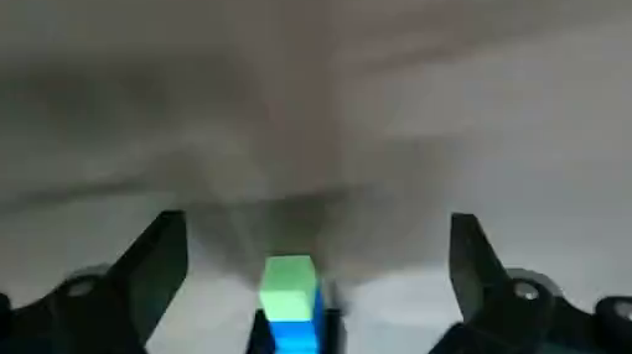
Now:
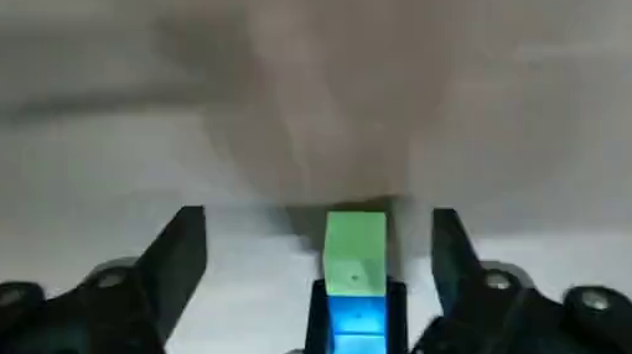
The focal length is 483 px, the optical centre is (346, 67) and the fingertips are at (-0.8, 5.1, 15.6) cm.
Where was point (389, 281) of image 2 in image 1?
[321, 309]
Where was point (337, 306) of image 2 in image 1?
[277, 329]
